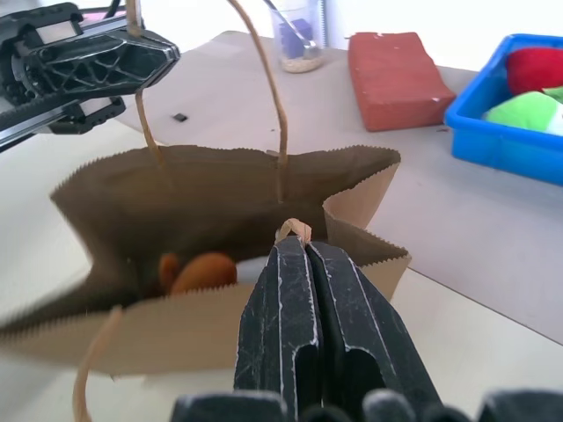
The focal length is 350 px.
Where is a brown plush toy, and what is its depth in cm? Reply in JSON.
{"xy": [209, 270], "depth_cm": 26.6}
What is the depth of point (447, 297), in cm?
28.7
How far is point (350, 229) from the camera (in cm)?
14.4
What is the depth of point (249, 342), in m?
0.06
